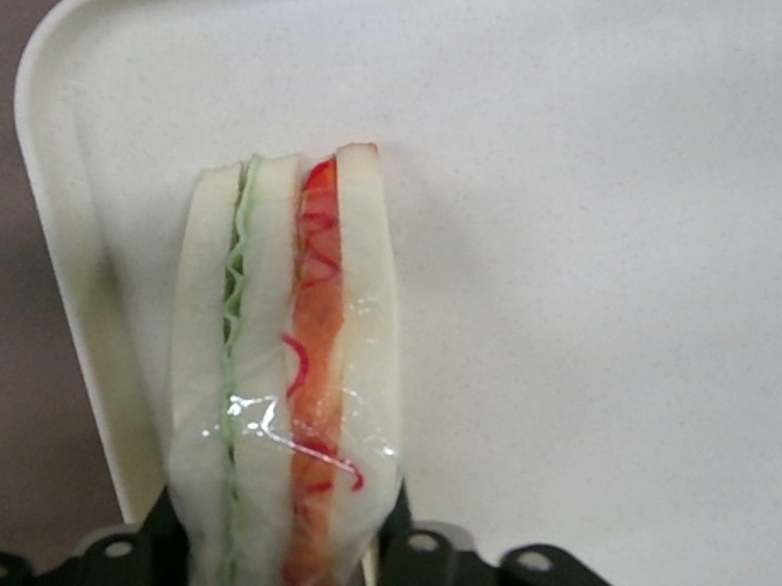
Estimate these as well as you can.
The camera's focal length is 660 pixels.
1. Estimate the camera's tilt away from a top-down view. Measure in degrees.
13°
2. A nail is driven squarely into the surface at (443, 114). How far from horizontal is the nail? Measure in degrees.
90°
